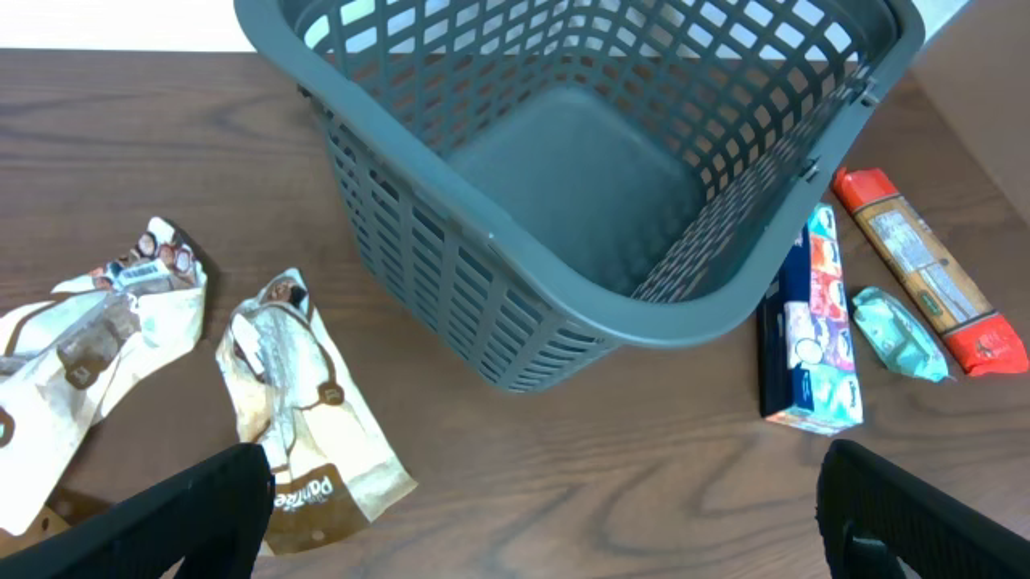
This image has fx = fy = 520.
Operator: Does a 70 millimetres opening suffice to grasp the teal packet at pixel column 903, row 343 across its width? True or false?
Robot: True
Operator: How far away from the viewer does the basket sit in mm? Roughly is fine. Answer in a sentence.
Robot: In camera coordinates, the basket has a depth of 602 millimetres.
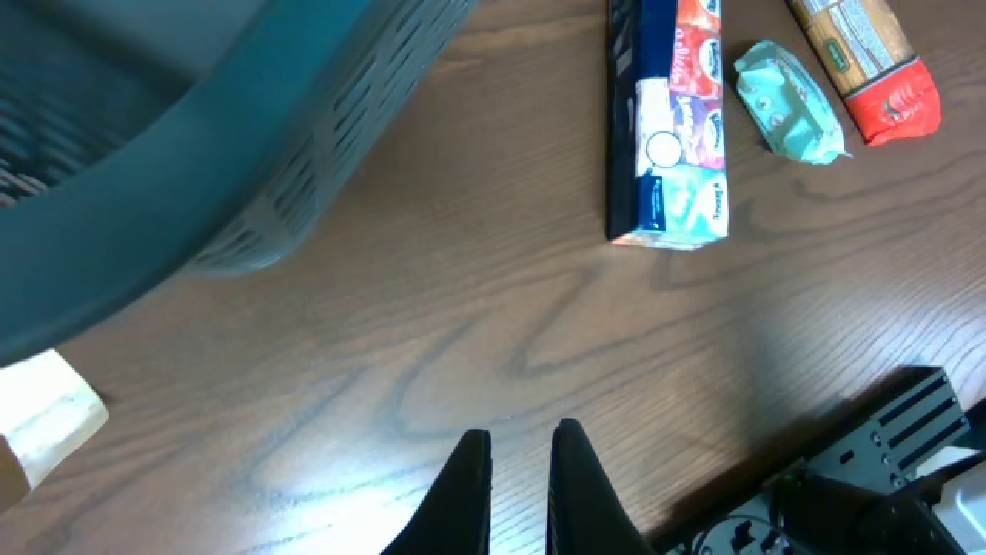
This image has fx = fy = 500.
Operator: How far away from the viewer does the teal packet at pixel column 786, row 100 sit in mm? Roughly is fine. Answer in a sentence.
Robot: In camera coordinates, the teal packet at pixel column 786, row 100 has a depth of 416 millimetres.
